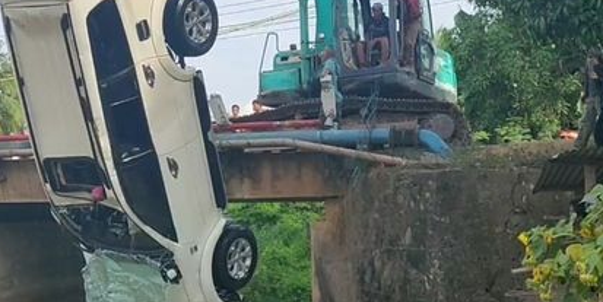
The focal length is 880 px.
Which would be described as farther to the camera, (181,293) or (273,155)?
(273,155)

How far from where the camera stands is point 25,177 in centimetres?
1351

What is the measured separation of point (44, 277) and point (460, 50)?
36.7ft

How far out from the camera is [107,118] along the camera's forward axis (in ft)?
30.7

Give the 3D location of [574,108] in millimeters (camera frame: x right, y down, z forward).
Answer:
(6455, -999, 21679)

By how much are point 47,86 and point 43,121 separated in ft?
1.44

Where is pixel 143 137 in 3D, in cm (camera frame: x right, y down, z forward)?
(-178, -15, 980)

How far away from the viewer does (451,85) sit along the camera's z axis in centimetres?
1574

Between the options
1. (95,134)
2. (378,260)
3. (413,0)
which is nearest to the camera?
(95,134)

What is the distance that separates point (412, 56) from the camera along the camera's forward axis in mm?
13773

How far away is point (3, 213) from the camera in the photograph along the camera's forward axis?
15.0m

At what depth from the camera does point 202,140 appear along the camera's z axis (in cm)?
1043

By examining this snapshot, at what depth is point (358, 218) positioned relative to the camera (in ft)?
38.7

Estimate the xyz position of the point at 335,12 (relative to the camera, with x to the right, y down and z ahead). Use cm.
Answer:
(52, -218, 1400)

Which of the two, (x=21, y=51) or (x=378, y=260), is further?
(x=378, y=260)

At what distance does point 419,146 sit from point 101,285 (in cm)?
463

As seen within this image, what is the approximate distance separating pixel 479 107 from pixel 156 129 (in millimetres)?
12557

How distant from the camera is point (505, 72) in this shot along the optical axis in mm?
20189

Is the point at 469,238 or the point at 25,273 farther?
the point at 25,273

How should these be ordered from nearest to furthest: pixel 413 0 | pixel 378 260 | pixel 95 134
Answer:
pixel 95 134 < pixel 378 260 < pixel 413 0

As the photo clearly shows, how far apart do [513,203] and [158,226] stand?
3.98 m

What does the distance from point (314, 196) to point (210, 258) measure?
8.48ft

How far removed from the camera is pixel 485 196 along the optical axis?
33.2ft
